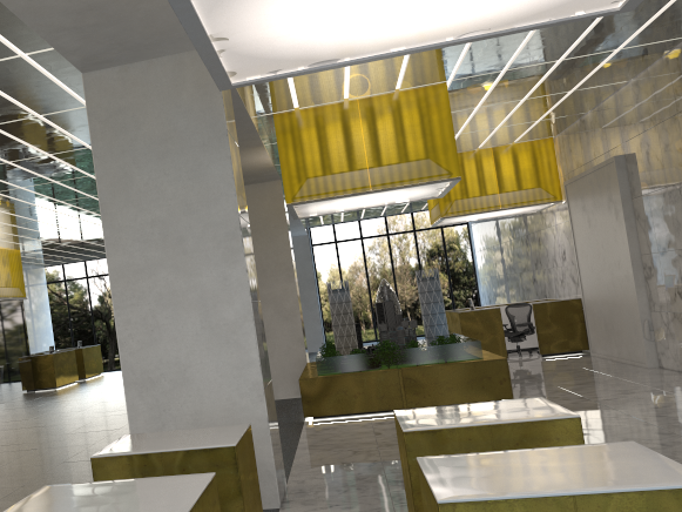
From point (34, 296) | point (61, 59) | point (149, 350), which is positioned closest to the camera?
point (149, 350)

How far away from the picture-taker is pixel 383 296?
24.2 metres

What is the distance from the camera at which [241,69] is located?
8115 mm

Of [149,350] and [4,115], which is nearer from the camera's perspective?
[149,350]

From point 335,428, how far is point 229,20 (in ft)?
42.3

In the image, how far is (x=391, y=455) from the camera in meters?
15.0

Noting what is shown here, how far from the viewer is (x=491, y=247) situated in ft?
149

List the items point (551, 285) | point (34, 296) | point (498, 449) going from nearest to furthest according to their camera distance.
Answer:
point (498, 449), point (551, 285), point (34, 296)

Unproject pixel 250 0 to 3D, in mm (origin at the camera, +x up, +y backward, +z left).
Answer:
(1568, -6366, 535)

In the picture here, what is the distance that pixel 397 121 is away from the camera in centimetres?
1979

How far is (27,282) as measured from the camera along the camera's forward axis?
47.5m

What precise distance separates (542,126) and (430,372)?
403 inches

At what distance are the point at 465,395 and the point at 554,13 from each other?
40.7 feet

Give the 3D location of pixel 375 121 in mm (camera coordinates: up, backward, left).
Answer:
(2475, -19807, -568)

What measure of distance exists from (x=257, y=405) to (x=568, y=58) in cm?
1049

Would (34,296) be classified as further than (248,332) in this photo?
Yes

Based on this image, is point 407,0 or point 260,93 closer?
point 407,0

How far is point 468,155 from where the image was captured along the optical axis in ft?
101

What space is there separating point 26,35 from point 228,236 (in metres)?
3.42

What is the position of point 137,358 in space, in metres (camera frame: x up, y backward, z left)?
(-1.21, -11.76, 2.30)

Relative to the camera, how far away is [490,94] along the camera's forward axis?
2196 cm

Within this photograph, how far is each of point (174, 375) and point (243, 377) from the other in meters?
0.79

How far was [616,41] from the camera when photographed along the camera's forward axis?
19.0 metres
